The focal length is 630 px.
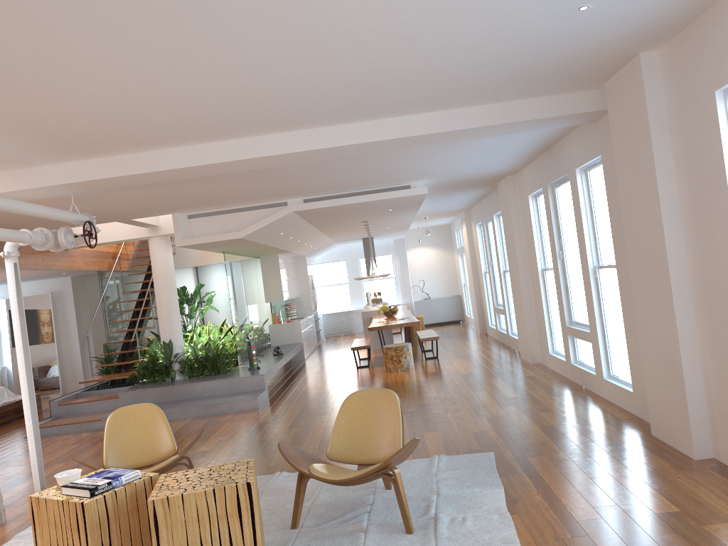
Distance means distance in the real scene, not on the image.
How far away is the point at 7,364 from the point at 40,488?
330 inches

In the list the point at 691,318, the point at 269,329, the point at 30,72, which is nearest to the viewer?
the point at 30,72

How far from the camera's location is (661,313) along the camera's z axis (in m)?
4.50

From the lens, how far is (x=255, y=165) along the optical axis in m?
5.53

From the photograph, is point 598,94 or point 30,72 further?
point 598,94

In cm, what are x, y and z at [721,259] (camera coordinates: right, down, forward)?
(218, -8, 385)

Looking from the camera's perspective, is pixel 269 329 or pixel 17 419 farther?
pixel 269 329

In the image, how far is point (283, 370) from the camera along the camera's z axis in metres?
12.0

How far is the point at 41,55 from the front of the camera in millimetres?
3080

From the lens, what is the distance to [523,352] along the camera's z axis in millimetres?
9428

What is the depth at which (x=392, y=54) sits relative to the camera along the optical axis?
370 centimetres

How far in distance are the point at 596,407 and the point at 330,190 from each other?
4.12 meters

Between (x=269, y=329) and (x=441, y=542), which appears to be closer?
(x=441, y=542)

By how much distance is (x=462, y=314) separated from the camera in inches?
677

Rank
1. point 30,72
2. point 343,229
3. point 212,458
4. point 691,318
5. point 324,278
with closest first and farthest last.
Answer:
point 30,72
point 691,318
point 212,458
point 343,229
point 324,278

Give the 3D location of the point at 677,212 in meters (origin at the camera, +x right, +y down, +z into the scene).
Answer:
(2.13, -0.41, 4.29)

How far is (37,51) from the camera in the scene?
119 inches

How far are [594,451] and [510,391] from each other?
256 cm

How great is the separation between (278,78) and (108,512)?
8.83 ft

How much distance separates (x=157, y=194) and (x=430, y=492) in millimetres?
4344

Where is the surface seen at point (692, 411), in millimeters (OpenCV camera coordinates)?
(2234, 944, 4283)

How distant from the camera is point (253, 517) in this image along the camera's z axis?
3360mm

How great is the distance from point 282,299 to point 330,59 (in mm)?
9849
